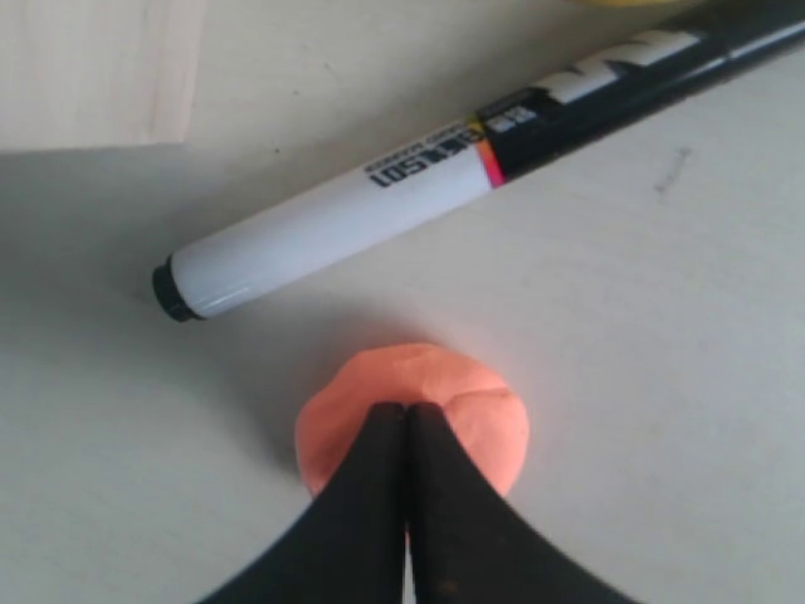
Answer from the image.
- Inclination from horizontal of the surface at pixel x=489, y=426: 22 deg
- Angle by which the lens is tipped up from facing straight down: 16 deg
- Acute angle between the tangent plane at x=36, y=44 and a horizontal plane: 89 deg
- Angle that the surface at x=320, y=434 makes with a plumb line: 53 deg
